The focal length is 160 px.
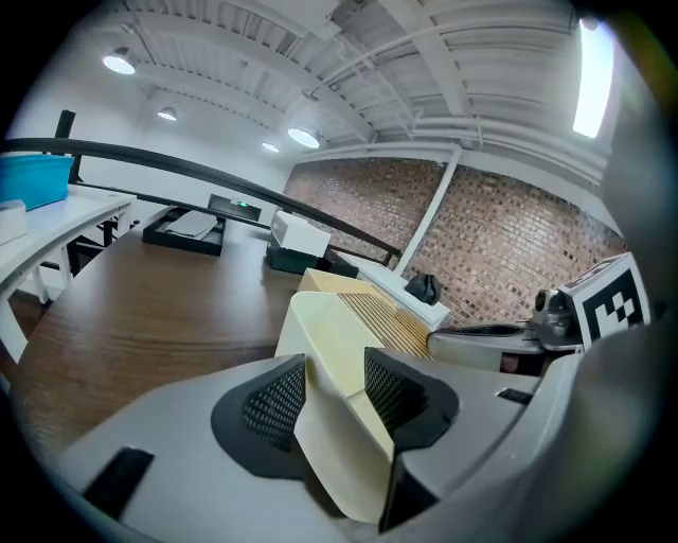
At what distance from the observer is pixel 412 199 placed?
207.6cm

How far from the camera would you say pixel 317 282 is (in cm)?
34.8

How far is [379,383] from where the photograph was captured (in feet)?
0.31

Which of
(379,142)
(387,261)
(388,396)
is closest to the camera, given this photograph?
(388,396)

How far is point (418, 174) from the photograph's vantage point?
2.01 metres

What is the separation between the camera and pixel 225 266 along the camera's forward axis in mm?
373

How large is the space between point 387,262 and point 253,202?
5253mm

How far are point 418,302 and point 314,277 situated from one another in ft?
2.42

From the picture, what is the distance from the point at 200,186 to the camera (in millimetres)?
3796

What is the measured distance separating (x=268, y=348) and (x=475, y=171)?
2514mm

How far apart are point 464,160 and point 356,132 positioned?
2.04 meters

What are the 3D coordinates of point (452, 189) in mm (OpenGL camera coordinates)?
(1406, 997, -1634)

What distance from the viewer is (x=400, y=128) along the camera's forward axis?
2240mm

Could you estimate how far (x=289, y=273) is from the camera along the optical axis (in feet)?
1.69

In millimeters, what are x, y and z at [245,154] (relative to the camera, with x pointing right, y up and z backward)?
(-2861, 3471, -3804)

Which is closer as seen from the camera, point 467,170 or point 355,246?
point 467,170

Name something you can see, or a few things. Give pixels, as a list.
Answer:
- lid (337, 333)

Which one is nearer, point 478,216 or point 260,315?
point 260,315
